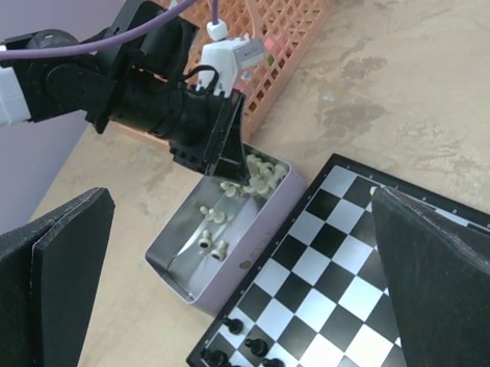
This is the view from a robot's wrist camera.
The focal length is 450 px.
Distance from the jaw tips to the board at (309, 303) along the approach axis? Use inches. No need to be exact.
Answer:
Estimated 3 inches.
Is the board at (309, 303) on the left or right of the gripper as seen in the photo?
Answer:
Easy: right.
